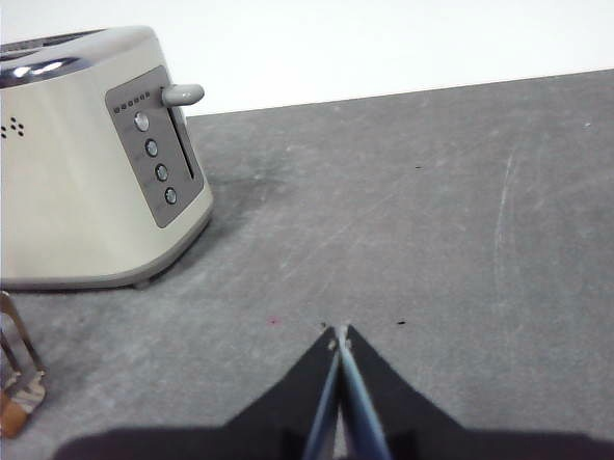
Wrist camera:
The gap between the jaw tips and the toaster is about 27.9 cm.
